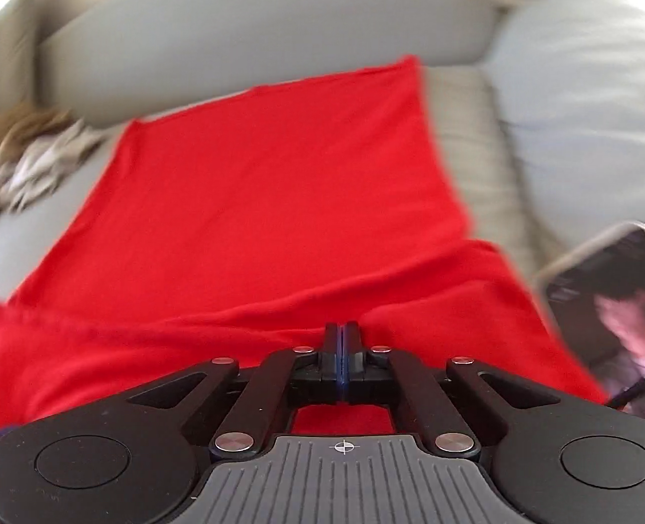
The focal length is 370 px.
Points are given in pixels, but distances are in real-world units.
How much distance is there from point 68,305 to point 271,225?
175 millimetres

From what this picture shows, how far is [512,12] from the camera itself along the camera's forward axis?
1.309 ft

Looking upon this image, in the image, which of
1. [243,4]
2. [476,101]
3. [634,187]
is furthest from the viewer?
[243,4]

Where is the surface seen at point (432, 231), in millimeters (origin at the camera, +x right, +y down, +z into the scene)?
(67, -19, 221)

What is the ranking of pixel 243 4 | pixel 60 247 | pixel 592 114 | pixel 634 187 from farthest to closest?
1. pixel 243 4
2. pixel 60 247
3. pixel 592 114
4. pixel 634 187

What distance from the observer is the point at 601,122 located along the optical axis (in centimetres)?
20.3

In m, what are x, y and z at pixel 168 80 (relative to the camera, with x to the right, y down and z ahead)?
(-0.272, -0.310, 0.554)

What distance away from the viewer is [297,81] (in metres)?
0.457

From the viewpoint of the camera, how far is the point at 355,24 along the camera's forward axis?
44.3 cm

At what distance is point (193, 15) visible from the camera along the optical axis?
49.4 cm

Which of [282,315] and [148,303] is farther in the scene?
[148,303]

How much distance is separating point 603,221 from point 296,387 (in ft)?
0.651

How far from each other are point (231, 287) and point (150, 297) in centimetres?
6.3

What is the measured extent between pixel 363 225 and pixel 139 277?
0.169 meters

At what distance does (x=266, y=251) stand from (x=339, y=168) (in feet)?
0.334

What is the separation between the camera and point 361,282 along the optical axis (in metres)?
0.197

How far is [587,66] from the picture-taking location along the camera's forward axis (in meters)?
0.242

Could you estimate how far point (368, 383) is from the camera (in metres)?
0.095

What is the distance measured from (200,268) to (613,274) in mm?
255

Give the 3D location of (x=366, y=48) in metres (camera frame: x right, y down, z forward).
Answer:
(0.056, -0.294, 0.454)

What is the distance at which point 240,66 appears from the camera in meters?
0.512

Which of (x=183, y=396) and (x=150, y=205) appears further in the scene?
(x=150, y=205)

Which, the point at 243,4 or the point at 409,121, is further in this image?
the point at 243,4
